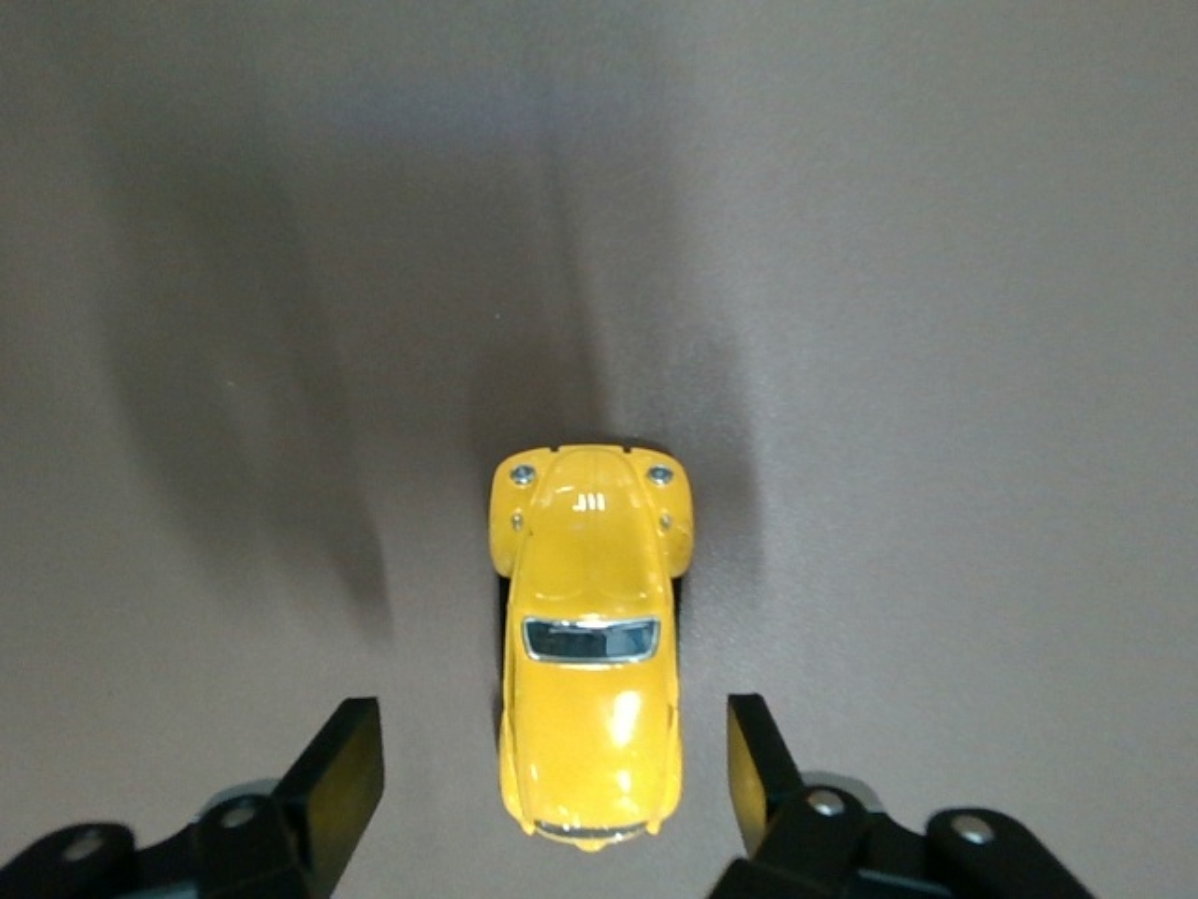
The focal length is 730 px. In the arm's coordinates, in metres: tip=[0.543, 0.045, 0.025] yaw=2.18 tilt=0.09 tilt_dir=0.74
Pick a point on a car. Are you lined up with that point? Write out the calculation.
Car: pixel (584, 648)
Going straight down, the gripper lands at: (555, 716)
Error right in the image ≈ 0.007 m
Error up in the image ≈ 0.023 m
Image right, in the arm's axes = (cos(yaw), sin(yaw)) = (cos(2.18), sin(2.18)) = (-0.572, 0.820)
Image up, in the arm's axes = (-sin(yaw), cos(yaw)) = (-0.820, -0.572)
Move = error right * image right + error up * image up = 0.007 * (-0.572, 0.820) + 0.023 * (-0.820, -0.572) = (-0.023, -0.007) m
Target = tip + move = (0.543, 0.045) + (-0.023, -0.007) = (0.520, 0.038) m
Distance to move = sqrt((-0.023)^2 + (-0.007)^2) = 0.024 m
Lined up (within 0.02 m)? 0.024 >= 0.02, so no
